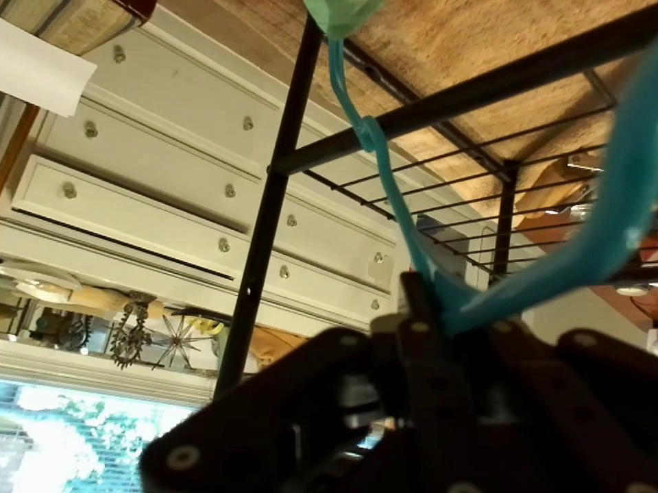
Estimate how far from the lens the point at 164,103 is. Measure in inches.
62.1 in

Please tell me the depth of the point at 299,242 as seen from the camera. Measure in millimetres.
1783 mm

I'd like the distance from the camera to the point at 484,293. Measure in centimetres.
12.6 cm

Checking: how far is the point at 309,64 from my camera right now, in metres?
0.403 m

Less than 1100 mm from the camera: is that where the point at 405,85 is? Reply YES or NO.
YES

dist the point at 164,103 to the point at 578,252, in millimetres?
1645 mm

